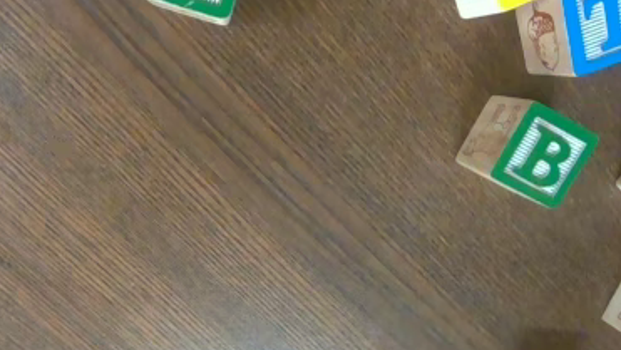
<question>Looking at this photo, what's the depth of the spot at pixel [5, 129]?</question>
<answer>The depth is 20.1 cm.</answer>
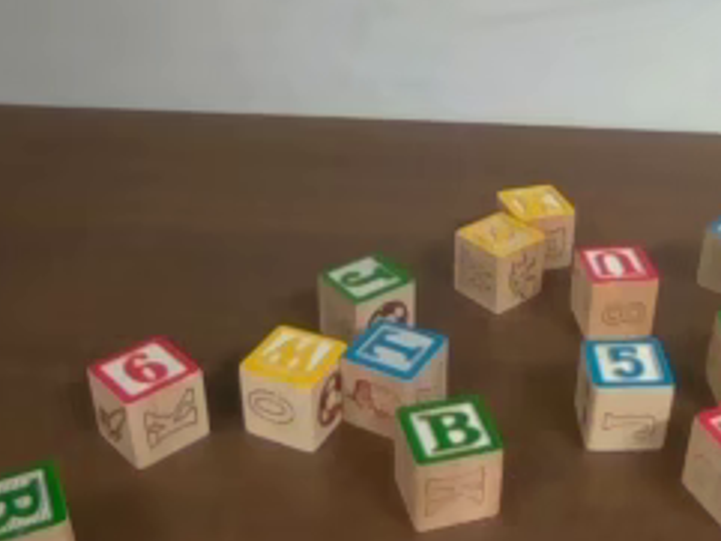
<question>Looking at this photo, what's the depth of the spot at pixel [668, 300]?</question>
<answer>The depth is 44.1 cm.</answer>
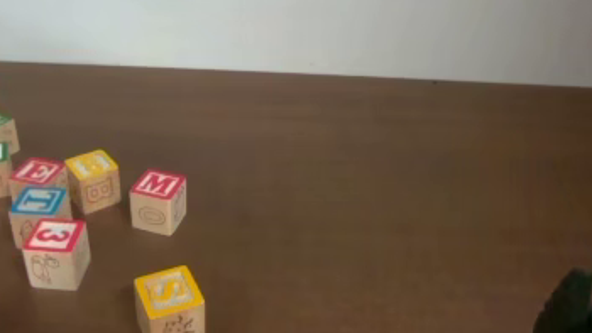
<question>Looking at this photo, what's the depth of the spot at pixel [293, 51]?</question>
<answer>The depth is 61.8 cm.</answer>
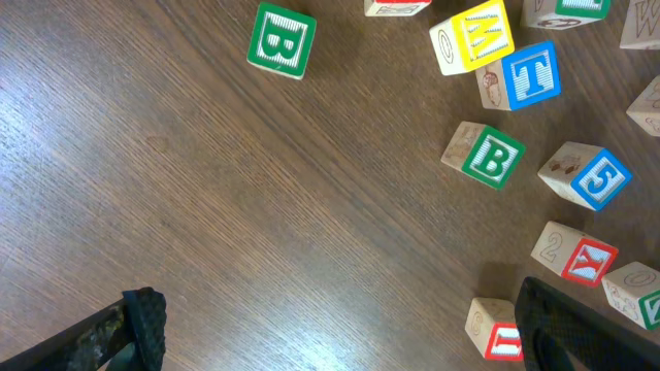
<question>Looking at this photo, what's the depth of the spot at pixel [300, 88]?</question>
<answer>The depth is 20.8 cm.</answer>
